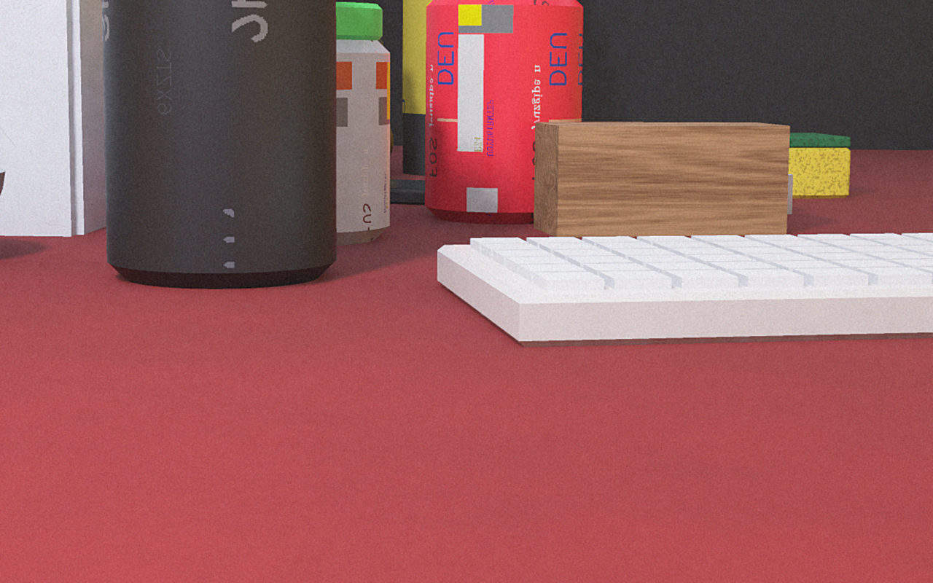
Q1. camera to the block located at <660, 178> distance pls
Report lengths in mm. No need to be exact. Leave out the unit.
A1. 762

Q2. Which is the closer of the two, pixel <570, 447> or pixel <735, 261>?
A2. pixel <570, 447>

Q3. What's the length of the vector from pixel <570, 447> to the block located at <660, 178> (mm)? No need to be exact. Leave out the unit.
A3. 426

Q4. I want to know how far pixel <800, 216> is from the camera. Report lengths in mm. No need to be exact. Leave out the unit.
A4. 867

